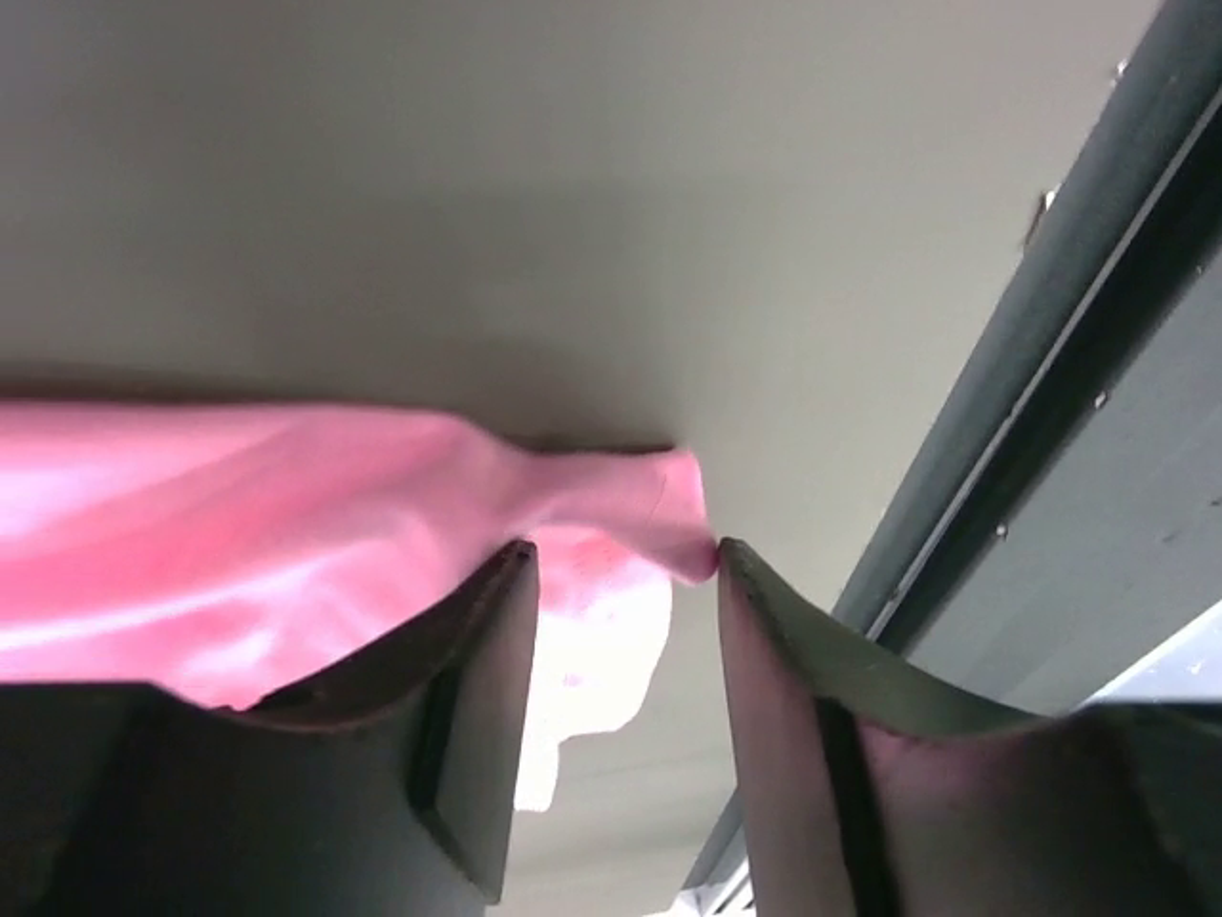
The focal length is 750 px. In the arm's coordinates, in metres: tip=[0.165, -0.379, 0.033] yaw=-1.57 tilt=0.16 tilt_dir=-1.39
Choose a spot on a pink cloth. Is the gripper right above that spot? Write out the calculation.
Pink cloth: at (210, 553)
Going straight down, the gripper lands at: (622, 539)
Offset right in the picture: about -0.075 m
Offset up in the picture: about 0.014 m
Picture right, in the arm's axes = (cos(yaw), sin(yaw)) = (cos(-1.57), sin(-1.57)) = (0.001, -1.000)
Picture up, in the arm's axes = (-sin(yaw), cos(yaw)) = (1.000, 0.001)
Move = offset right * picture right + offset up * picture up = -0.075 * (0.001, -1.000) + 0.014 * (1.000, 0.001) = (0.014, 0.075) m
Target = tip + move = (0.165, -0.379) + (0.014, 0.075) = (0.179, -0.304) m
Length of the move = sqrt(0.014^2 + 0.075^2) = 0.076 m
Lined up (within 0.02 m)? 0.076 >= 0.02, so no
